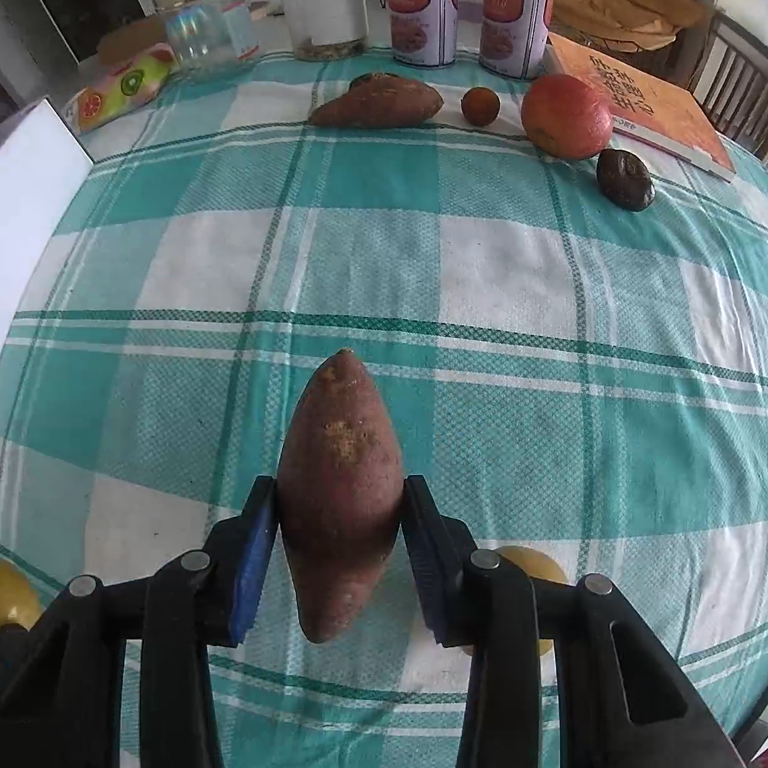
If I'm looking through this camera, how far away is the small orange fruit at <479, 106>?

roughly 20.8 centimeters

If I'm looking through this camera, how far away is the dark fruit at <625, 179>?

roughly 17.2 centimeters

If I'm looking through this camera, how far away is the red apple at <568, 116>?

roughly 16.4 centimeters

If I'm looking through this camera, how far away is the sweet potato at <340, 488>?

roughly 9.7 centimeters

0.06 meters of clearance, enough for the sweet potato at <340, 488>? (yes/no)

yes

